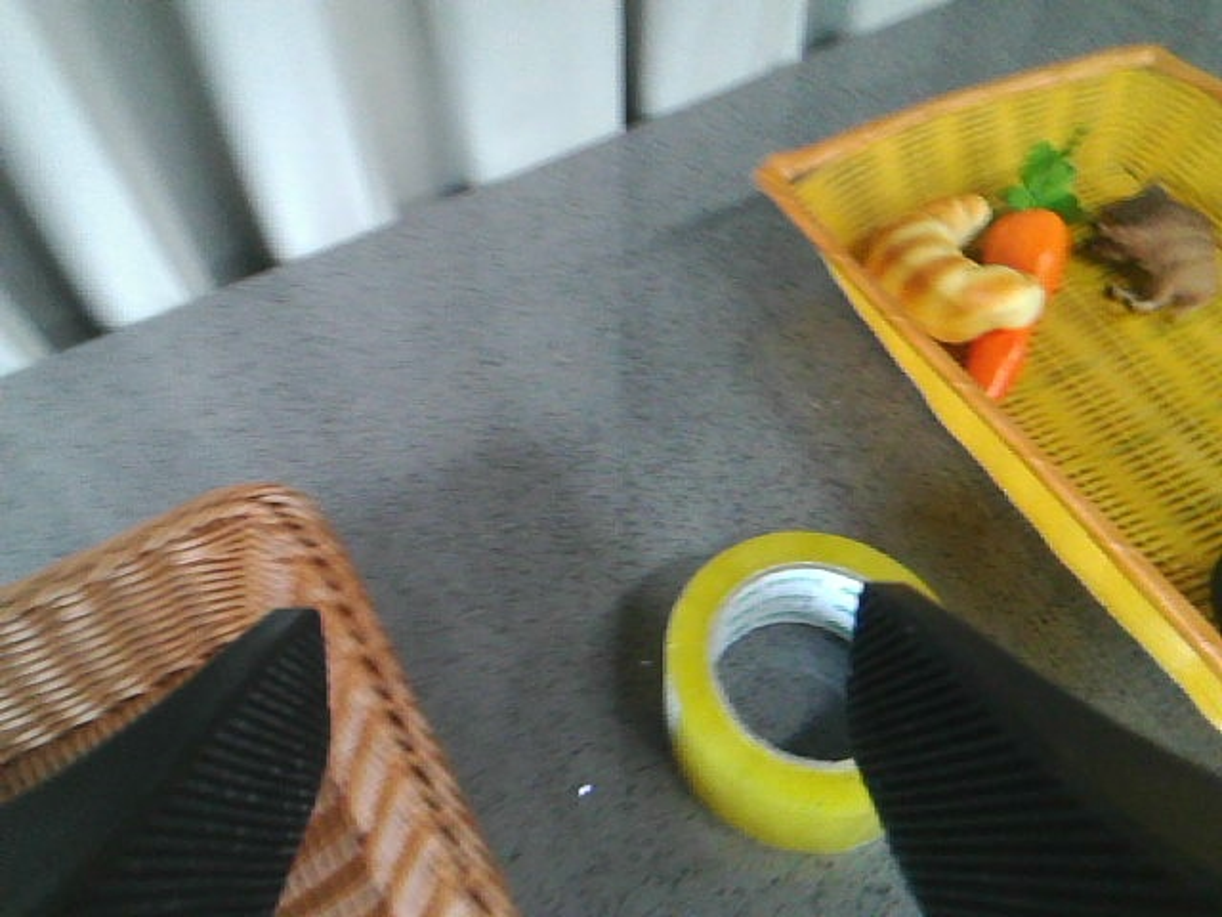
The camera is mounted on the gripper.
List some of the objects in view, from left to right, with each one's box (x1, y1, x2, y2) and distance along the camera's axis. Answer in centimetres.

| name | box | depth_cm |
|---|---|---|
| brown wicker basket | [0, 485, 517, 917] | 37.3 |
| white curtain | [0, 0, 941, 373] | 50.8 |
| yellow tape roll | [664, 531, 932, 854] | 30.6 |
| yellow basket | [756, 46, 1222, 728] | 44.4 |
| toy croissant | [865, 193, 1044, 344] | 47.3 |
| orange toy carrot | [966, 134, 1083, 399] | 47.4 |
| brown toy animal | [1086, 183, 1218, 311] | 48.7 |

